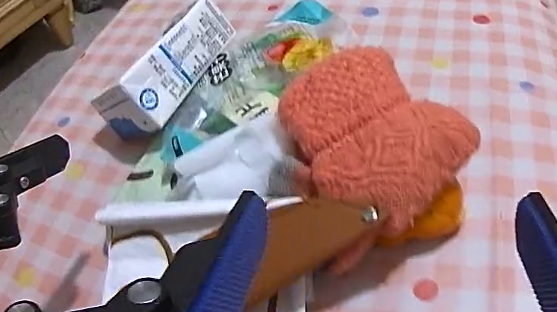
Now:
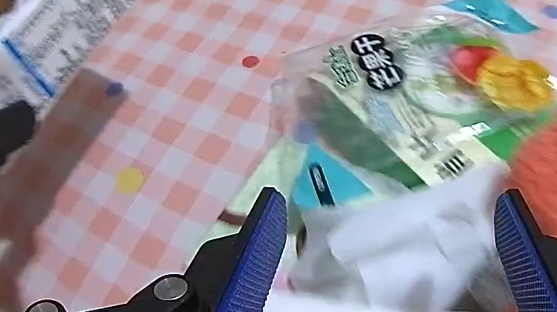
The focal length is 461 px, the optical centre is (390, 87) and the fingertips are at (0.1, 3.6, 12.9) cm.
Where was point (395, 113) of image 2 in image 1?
[227, 93]
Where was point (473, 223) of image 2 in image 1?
[261, 141]
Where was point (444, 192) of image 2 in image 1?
[242, 127]
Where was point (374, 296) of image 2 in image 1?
[205, 194]
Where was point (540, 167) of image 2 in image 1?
[294, 96]
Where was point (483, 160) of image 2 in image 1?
[273, 105]
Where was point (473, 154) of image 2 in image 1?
[270, 104]
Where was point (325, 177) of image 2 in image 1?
[179, 142]
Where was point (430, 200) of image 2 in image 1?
[232, 133]
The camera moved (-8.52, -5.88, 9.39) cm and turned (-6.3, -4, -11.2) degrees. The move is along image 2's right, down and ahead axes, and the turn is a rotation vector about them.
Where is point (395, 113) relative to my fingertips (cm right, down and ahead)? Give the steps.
Same point in image 1: (227, 93)
Lens distortion: too large to triangulate
Estimated depth ≈ 20.3 cm
Right of the camera = (x - centre x) * depth / focal length = (395 - 390) * 20.3 / 461 = 0.2 cm
Down from the camera = (y - centre y) * depth / focal length = (113 - 87) * 20.3 / 461 = 1.1 cm
From the fingertips = (right, down, depth) - fingertips = (0.2, 1.1, 20.3) - (0.1, 3.6, 12.9) = (0.1, -2.5, 7.4) cm
Is that point where the fingertips would close? no
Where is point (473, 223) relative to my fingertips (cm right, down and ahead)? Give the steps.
Same point in image 1: (261, 141)
Lens distortion: small
With the camera's turn undone = (261, 141) rotated by (6.3, 4, 11.2) degrees = (292, 67)
Disparity in x = 292 - 473 = -181 px
Pixels from centre = 292 - 390 = -98 px
Depth = (focal length * move right - pixels from centre * move ahead) / disparity = (461 * (-8.52) - (-98) * 9.39) / (-181) = (-3927.72 - (-920.22)) / (-181) = -3007.5 / (-181) = 16.6 cm
Right of the camera ≈ 3.2 cm
Down from the camera ≈ 5.1 cm
From the fingertips = (right, down, depth) - fingertips = (3.2, 5.1, 16.6) - (0.1, 3.6, 12.9) = (3.1, 1.5, 3.7) cm
Is that point where the fingertips would close? no
